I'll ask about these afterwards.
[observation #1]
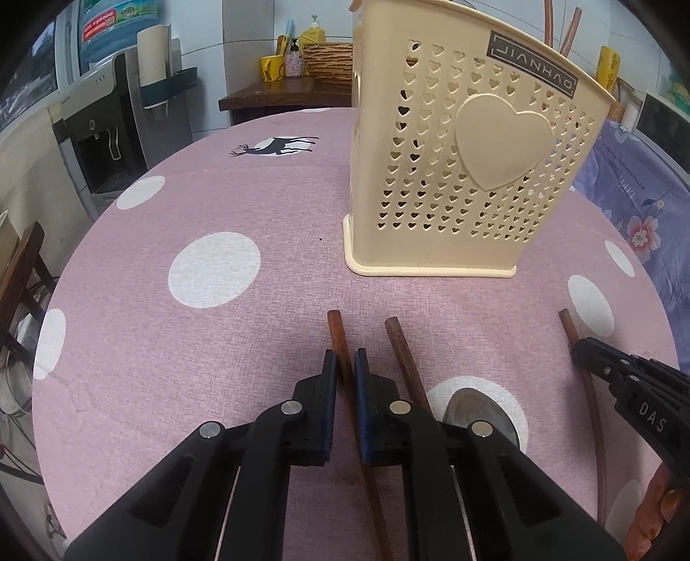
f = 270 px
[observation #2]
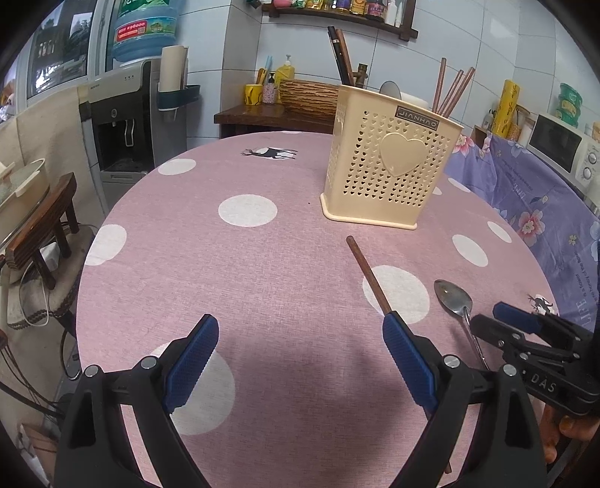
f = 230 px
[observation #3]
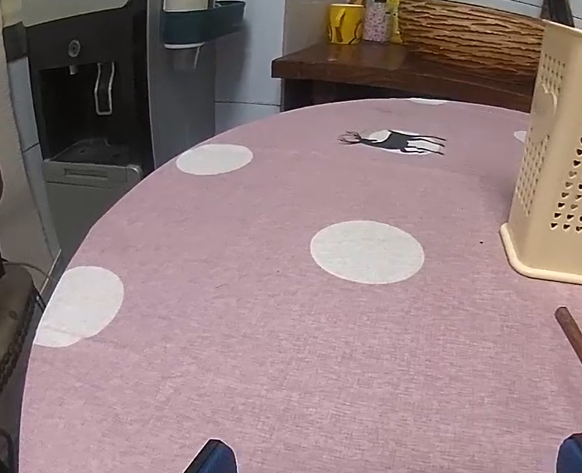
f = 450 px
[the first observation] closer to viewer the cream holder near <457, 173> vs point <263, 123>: cream holder near <457, 173>
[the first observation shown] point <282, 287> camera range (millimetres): 158
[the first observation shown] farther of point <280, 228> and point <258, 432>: point <280, 228>
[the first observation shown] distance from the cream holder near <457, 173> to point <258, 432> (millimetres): 130
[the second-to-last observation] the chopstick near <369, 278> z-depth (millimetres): 207
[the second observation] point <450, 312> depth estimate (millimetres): 189
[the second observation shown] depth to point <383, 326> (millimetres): 113
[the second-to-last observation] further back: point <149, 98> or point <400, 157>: point <149, 98>
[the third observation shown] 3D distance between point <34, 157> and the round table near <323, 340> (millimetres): 947
